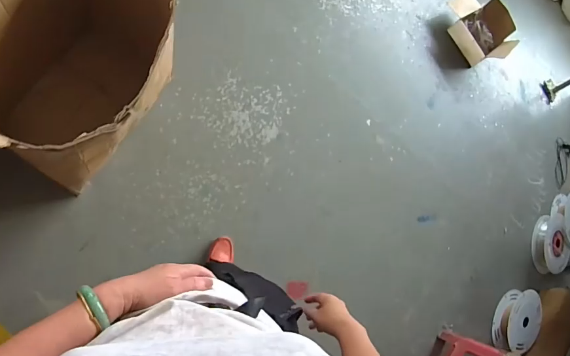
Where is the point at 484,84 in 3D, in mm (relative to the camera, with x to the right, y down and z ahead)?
(1082, -452, 1899)

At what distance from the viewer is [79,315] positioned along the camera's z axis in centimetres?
38.8

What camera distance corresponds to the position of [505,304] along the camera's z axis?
1.63m

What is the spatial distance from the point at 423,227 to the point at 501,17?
123.8 centimetres

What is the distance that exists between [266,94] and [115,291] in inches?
47.81

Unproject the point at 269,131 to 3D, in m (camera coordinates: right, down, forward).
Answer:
(-0.058, -0.173, 1.511)

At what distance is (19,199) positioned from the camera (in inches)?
46.38

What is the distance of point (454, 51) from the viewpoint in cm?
185.6

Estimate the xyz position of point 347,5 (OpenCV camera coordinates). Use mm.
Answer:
(333, -782, 1757)

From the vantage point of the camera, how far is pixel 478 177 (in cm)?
175.0

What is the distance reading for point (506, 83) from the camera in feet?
6.31

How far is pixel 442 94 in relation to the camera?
179.9 centimetres

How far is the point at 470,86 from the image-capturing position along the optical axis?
6.073 feet

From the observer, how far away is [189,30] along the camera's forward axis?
59.50 inches
